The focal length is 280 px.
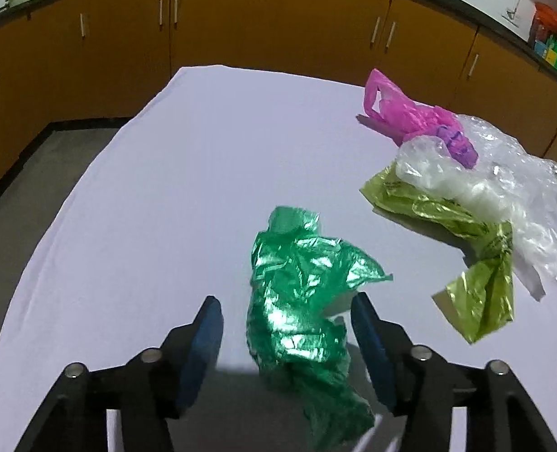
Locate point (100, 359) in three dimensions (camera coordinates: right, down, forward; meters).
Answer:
(-0.088, 0.065, 0.105)

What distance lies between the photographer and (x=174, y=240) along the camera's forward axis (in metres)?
0.158

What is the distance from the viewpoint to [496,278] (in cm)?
13.5

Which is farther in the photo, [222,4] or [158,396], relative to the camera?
[222,4]

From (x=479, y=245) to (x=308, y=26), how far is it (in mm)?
940

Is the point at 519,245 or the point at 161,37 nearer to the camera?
the point at 519,245

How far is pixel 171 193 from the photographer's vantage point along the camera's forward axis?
182 millimetres

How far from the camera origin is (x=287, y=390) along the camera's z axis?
0.111m

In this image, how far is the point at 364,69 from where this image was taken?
2.909 feet

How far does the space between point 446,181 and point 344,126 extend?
13.6 centimetres

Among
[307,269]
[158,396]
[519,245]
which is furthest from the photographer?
[519,245]

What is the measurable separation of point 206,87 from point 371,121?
202 mm

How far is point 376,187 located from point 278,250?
0.414 ft

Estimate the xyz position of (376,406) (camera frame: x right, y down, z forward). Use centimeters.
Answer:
(4.7, 8.7, 10.8)

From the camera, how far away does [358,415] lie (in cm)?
8.0

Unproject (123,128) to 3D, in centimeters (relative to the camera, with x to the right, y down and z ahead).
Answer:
(-15.3, -9.6, 23.2)

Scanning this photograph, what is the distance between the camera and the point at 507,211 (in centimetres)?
16.3

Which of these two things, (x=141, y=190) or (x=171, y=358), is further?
(x=141, y=190)

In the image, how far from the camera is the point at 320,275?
114 mm

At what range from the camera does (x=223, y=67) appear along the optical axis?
0.356m

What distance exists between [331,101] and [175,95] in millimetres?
189

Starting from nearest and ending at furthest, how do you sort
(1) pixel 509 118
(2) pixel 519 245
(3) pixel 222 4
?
(2) pixel 519 245
(3) pixel 222 4
(1) pixel 509 118

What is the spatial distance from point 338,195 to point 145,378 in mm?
174
